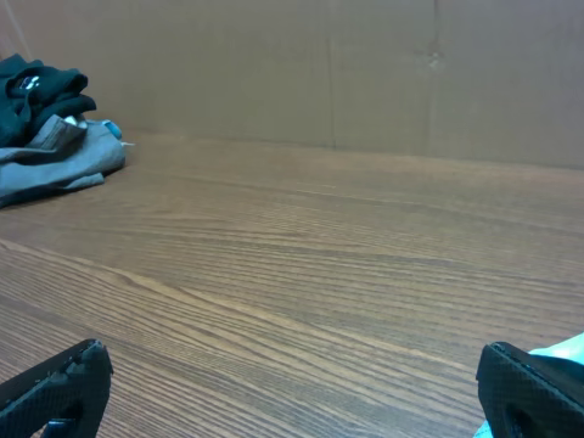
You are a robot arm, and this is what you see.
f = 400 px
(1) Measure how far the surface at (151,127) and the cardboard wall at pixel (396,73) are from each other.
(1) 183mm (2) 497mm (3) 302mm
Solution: (2)
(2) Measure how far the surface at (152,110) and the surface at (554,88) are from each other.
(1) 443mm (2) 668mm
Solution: (2)
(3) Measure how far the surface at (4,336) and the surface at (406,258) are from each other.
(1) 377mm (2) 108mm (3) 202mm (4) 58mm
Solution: (1)
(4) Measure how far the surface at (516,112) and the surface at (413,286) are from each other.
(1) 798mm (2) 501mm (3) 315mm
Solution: (3)
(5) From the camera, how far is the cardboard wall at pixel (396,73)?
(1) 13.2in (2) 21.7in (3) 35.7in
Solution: (2)
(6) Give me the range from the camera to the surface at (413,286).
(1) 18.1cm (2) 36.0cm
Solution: (2)
